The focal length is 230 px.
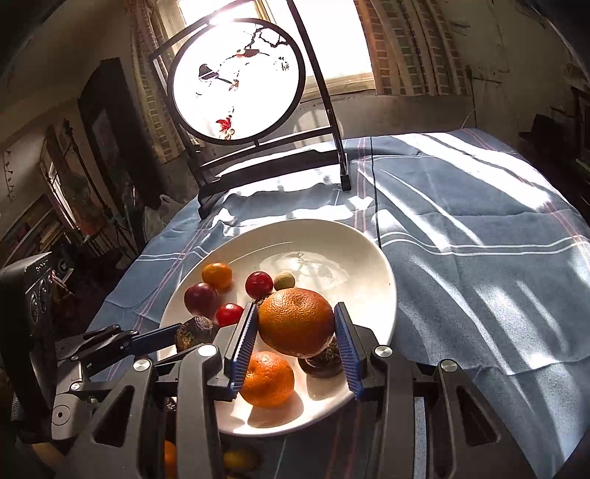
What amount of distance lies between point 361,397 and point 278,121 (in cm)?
47.7

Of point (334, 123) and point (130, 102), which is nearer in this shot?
point (334, 123)

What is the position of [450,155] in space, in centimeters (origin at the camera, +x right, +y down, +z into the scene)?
(34.6, -21.5, 39.3)

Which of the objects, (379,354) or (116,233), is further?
(116,233)

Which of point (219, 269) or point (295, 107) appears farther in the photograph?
point (295, 107)

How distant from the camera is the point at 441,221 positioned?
26.2cm

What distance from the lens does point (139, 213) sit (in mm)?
1429

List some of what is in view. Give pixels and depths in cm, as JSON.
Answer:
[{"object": "blue-clothed table", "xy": [479, 265], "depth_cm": 18.9}, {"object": "orange", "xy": [297, 321], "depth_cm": 10.8}]

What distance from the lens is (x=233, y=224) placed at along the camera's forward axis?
0.424 meters

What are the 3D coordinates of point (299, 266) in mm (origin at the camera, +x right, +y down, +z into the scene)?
(3, 19, 267)

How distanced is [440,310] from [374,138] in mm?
562

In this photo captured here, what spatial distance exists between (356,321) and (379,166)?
0.368 metres

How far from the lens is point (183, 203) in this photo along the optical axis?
1.189 meters

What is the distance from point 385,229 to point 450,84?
886 millimetres

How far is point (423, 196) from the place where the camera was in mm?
312

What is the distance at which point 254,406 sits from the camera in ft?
0.497

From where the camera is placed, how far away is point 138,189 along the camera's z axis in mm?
1294

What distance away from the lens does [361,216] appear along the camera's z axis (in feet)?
1.033
